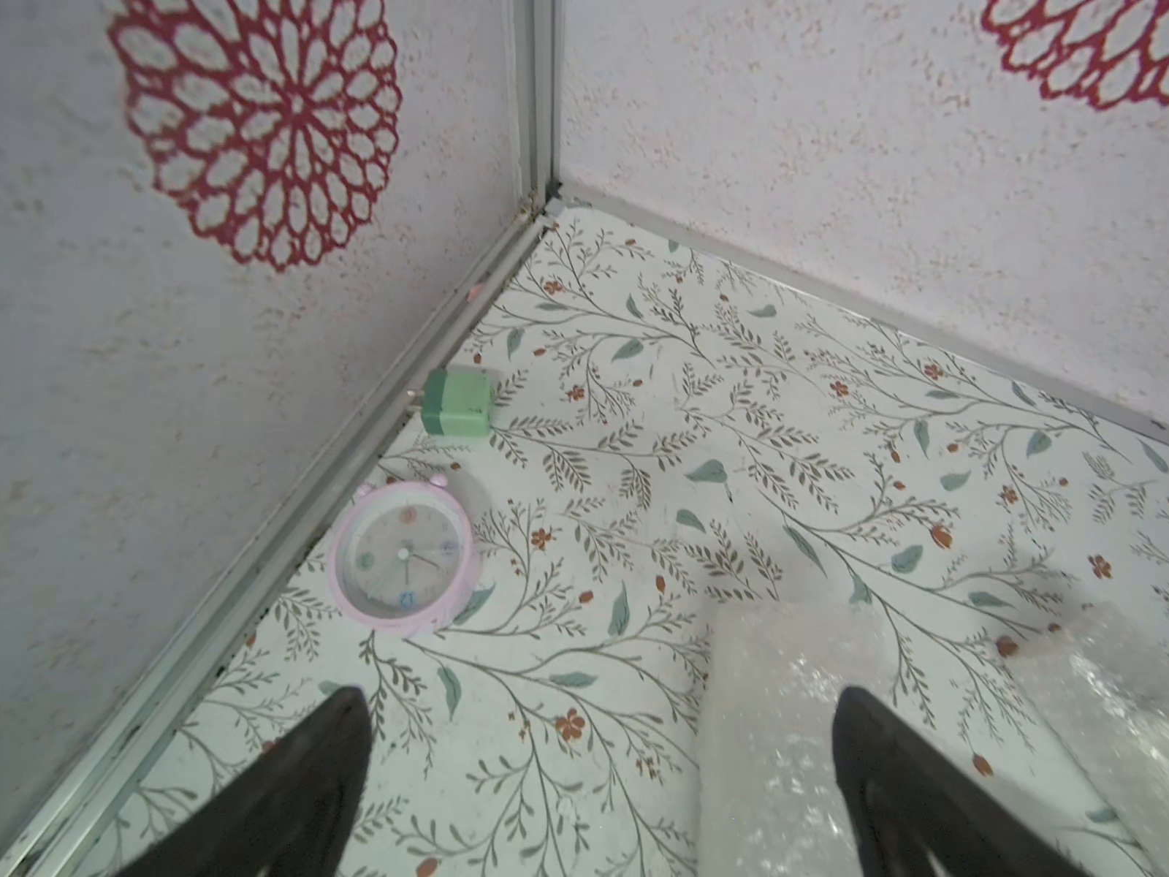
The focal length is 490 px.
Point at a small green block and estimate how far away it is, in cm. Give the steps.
Position in the image: (458, 403)
Opposite edges: (424, 400), (492, 406)
Span in the image = sqrt((492 - 424)**2 + (406 - 400)**2) = 68 px
Actual span ~ 4.7 cm
Depth = focal length * actual span / span in the image = 490 * 4.7 / 68 = 33.9 cm
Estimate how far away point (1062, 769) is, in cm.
28.8
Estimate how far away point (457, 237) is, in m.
0.437
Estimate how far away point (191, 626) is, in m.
0.319
